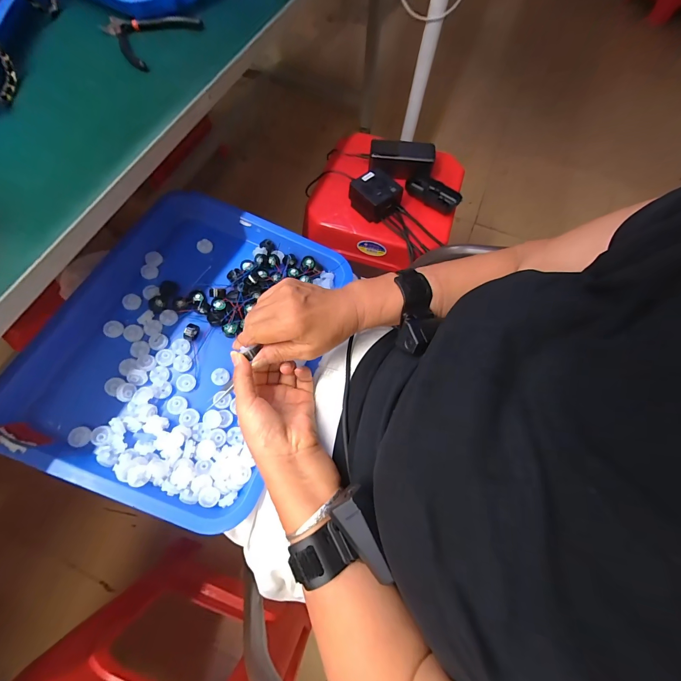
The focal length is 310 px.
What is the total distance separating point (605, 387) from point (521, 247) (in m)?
0.22

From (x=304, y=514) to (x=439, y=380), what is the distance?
162 millimetres

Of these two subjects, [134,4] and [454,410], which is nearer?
[454,410]

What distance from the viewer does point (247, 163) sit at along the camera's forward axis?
1.32 metres

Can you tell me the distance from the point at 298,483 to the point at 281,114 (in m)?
1.53

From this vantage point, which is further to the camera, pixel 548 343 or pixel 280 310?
pixel 280 310

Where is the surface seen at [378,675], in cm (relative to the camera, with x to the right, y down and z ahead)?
(2.7, 23.7, 22.3)

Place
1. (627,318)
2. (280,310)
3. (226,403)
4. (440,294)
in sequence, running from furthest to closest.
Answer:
(226,403), (440,294), (280,310), (627,318)

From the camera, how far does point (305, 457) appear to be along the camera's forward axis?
0.29m

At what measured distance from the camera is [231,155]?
4.193 feet

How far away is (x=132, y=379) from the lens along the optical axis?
37.0 centimetres

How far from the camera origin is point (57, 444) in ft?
1.10

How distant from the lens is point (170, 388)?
1.236 feet

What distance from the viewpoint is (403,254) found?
0.61 m

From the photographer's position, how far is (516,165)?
54.25 inches

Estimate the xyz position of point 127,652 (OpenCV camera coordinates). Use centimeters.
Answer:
(-48.8, 71.5, 72.0)

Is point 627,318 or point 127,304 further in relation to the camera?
point 127,304

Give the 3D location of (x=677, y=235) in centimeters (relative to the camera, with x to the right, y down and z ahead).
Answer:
(20.4, -6.4, 19.1)

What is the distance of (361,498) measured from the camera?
0.25 meters

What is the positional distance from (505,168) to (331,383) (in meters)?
1.46

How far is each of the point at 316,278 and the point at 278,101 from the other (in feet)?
4.09

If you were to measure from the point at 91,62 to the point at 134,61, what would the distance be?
58mm

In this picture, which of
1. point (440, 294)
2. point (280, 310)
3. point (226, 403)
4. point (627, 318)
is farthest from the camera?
point (226, 403)
